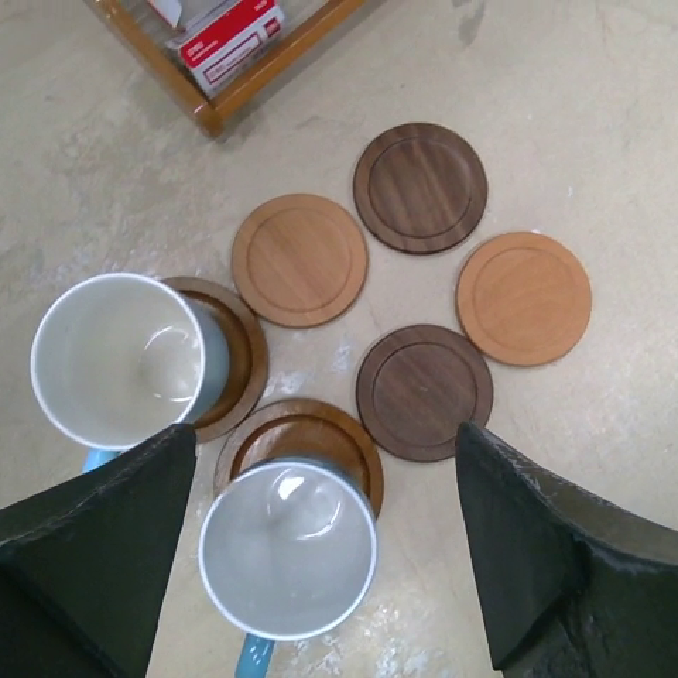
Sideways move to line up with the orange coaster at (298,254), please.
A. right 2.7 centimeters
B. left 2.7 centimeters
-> B.
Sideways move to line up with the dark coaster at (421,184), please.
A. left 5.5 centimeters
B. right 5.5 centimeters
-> B.
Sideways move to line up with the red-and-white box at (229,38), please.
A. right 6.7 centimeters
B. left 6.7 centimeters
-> B.
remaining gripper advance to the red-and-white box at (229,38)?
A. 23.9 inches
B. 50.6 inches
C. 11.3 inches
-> C.
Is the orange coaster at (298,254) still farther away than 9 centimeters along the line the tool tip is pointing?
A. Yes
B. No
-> A.
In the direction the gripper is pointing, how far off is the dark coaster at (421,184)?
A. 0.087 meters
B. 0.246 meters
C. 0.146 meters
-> B.
